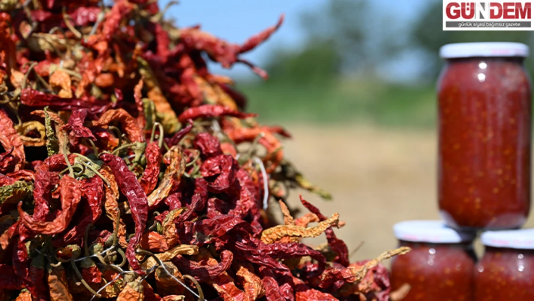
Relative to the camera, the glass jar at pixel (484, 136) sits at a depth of 87.0 cm.
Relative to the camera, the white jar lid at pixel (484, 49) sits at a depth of 86.9 cm.
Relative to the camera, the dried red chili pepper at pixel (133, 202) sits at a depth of 65.5 cm.
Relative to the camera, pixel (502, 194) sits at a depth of 87.2 cm.
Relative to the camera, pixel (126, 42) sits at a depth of 83.3 cm.
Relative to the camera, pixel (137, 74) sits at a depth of 81.4 cm.
